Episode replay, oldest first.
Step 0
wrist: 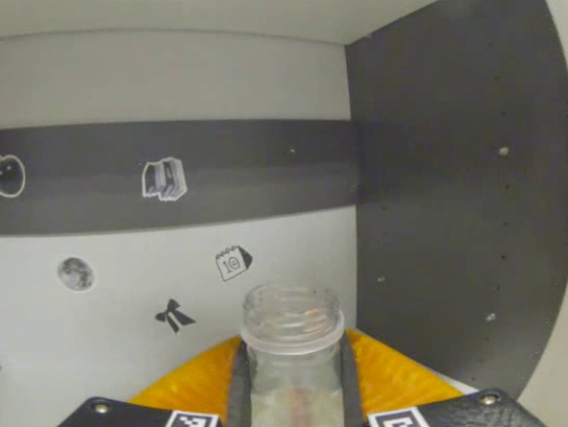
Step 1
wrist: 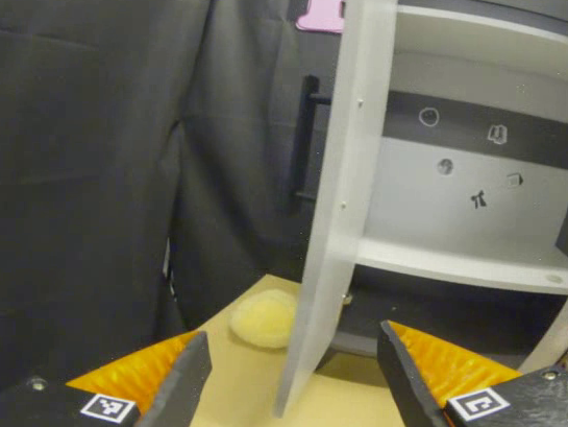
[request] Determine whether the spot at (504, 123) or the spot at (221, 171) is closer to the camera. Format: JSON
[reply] {"estimate": "spot at (504, 123)"}
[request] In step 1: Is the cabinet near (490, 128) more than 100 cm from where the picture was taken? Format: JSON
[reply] {"estimate": false}
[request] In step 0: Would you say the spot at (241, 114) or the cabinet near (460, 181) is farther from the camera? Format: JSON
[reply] {"estimate": "spot at (241, 114)"}
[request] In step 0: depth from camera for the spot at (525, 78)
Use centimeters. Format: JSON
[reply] {"estimate_cm": 18.5}
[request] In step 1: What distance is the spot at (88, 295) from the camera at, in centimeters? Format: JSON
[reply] {"estimate_cm": 83.6}
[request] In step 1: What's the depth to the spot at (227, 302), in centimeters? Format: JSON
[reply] {"estimate_cm": 116.2}
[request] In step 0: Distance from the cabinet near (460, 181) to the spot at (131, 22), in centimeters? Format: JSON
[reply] {"estimate_cm": 36.7}
